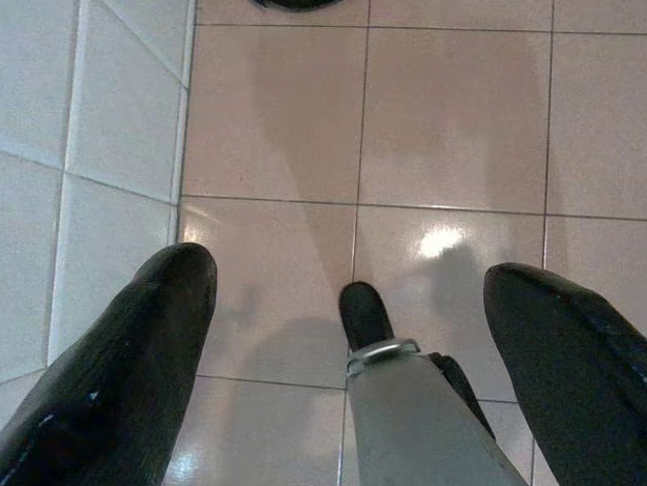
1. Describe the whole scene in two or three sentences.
The camera looks down at a floor of pinkish-beige square tiles, with a pale tiled wall along the left side. Two dark, rounded gripper fingers reach in from the lower corners, and between them is a grey shape with a silvery band and a black rounded end. Lights reflect off the shiny floor, and part of a dark object shows at the top edge.
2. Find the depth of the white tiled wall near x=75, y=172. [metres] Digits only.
0.424
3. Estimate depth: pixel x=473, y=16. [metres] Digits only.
0.630
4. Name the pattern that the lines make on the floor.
A grid of squares
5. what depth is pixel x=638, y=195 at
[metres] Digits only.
0.599
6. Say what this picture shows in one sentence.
It shows a downward view of a shiny tiled floor beside a pale tiled wall, with two dark gripper fingers and a grey, black-tipped object between them.
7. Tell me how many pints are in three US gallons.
There are 24 US pints in three US gallons.
